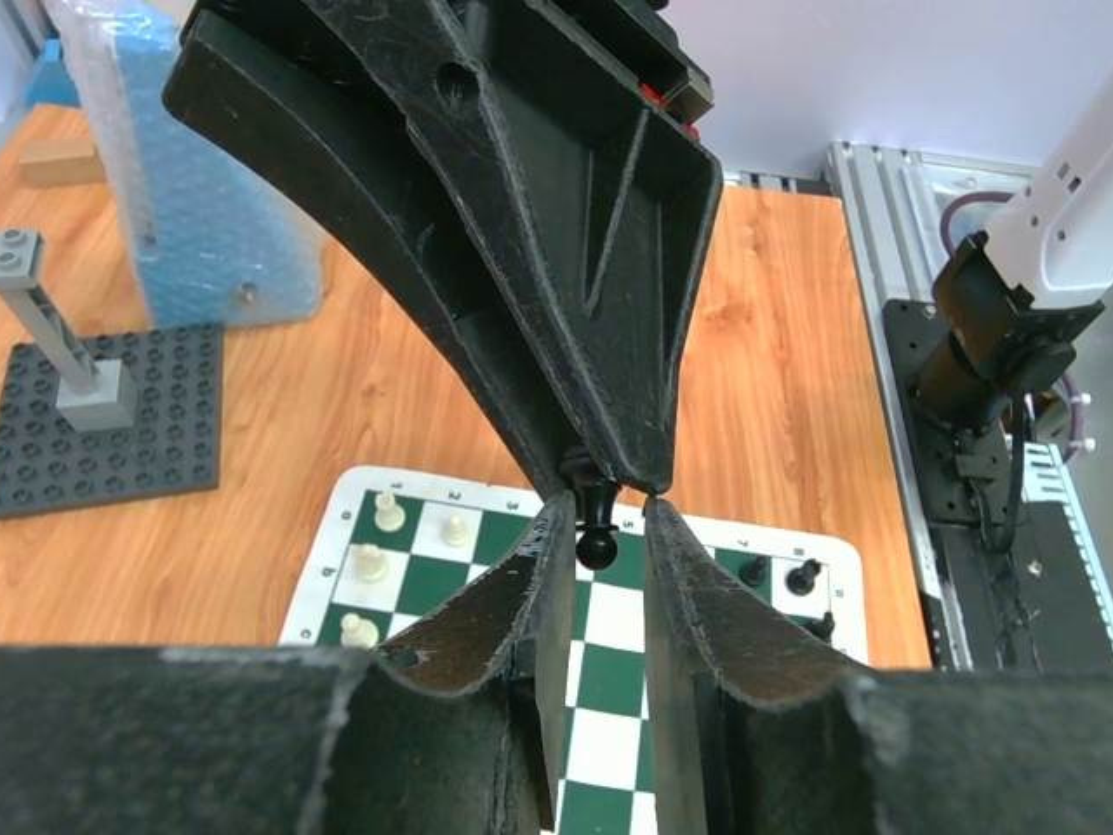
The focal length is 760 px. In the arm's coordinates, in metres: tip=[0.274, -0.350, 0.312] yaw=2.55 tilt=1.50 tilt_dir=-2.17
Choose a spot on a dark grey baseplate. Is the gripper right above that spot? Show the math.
Dark grey baseplate: at (58, 468)
Where the gripper would land: (610, 512)
Gap right in the picture ≈ -0.316 m
Gap up in the picture ≈ 0.161 m
Picture right, in the arm's axes = (cos(yaw), sin(yaw)) = (cos(2.55), sin(2.55)) = (-0.830, 0.558)
Picture up, in the arm's axes = (-sin(yaw), cos(yaw)) = (-0.558, -0.830)
Move = gap right × picture right + gap up × picture up = -0.316 × (-0.830, 0.558) + 0.161 × (-0.558, -0.830) = (0.172, -0.310) m
New position = tip + move = (0.274, -0.350) + (0.172, -0.310) = (0.446, -0.660) m
Length of the move = √(0.172² + (-0.310)²) = 0.355 m
Lined up (within 0.02 m)? 0.355 ≥ 0.02, so no
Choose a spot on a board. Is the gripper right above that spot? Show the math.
Board: at (606, 792)
Where the gripper would land: (610, 512)
Gap right in the picture ≈ 0.017 m
Gap up in the picture ≈ -0.003 m
Picture right, in the arm's axes = (cos(yaw), sin(yaw)) = (cos(2.55), sin(2.55)) = (-0.830, 0.558)
Picture up, in the arm's axes = (-sin(yaw), cos(yaw)) = (-0.558, -0.830)
Move = gap right × picture right + gap up × picture up = 0.017 × (-0.830, 0.558) + (-0.003) × (-0.558, -0.830) = (-0.012, 0.012) m
New position = tip + move = (0.274, -0.350) + (-0.012, 0.012) = (0.262, -0.338) m
Length of the move = √((-0.012)² + 0.012²) = 0.017 m
Lined up (within 0.02 m)? 0.017 < 0.02, so yes
